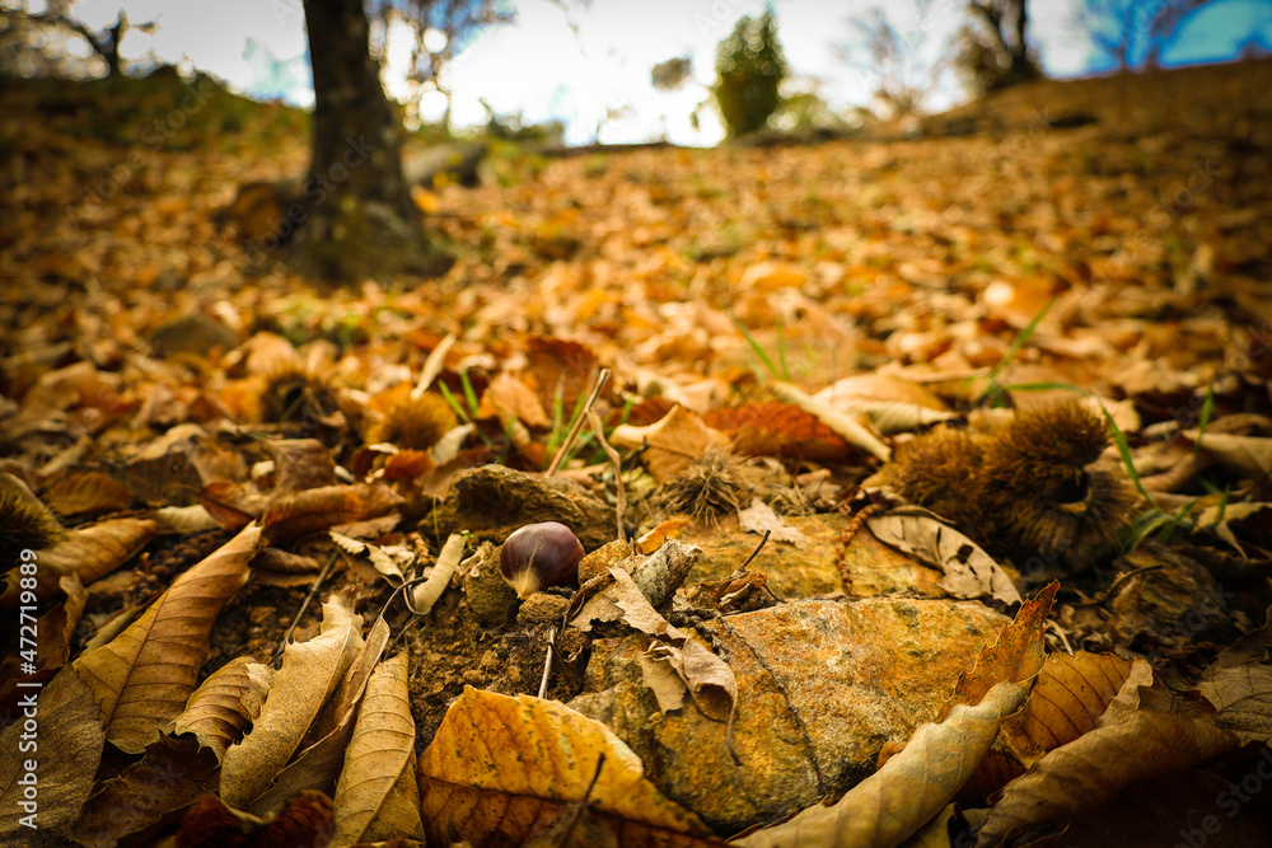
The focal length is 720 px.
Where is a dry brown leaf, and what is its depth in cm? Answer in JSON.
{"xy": [165, 649], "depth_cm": 23.0}
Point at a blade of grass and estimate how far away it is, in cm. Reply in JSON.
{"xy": [1127, 457], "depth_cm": 28.3}
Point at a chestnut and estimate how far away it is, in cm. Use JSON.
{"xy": [539, 557], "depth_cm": 22.0}
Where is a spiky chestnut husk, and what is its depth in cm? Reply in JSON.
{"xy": [1023, 485], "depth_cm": 26.5}
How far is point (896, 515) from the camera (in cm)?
27.5
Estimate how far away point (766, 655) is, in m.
0.21
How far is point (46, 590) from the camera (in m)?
0.25
